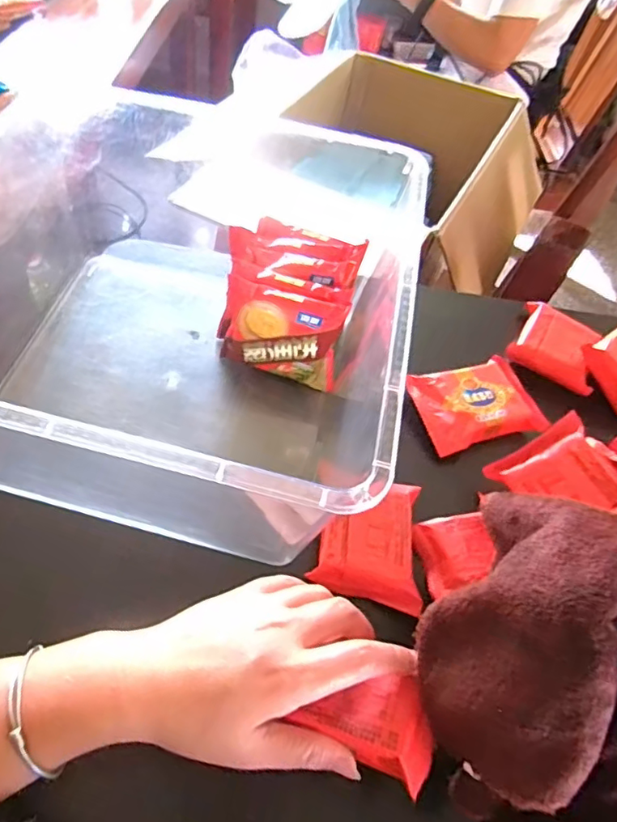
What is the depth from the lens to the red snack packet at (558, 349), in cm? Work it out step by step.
Edge pixels: (506, 346), (593, 389)
True size across the view ≈ 8.4 cm
Apparent size = √((593 − 506)² + (389 − 346)²) = 97 px
Focal length ≈ 540 px
Depth = focal length × true size / apparent size = 540 × 8.4 / 97 = 46.8 cm
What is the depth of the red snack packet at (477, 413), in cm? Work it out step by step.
Edge pixels: (422, 424), (531, 396)
True size across the view ≈ 8.8 cm
Apparent size = √((531 − 422)² + (424 − 396)²) = 113 px
Depth = focal length × true size / apparent size = 540 × 8.8 / 113 = 42.1 cm
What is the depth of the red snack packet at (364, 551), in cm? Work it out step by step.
Edge pixels: (402, 484), (402, 613)
True size across the view ≈ 8.5 cm
Apparent size = 613 − 484 = 129 px
Depth = focal length × true size / apparent size = 540 × 8.5 / 129 = 35.6 cm
